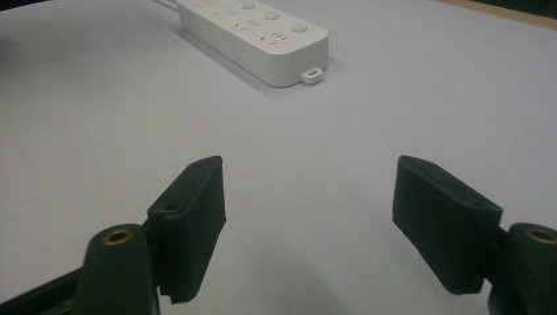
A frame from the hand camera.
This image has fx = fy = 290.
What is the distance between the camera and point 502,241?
6.9 centimeters
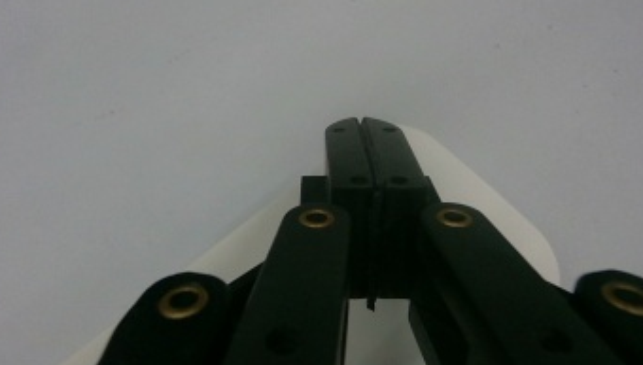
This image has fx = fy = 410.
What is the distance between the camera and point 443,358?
7.0 centimeters
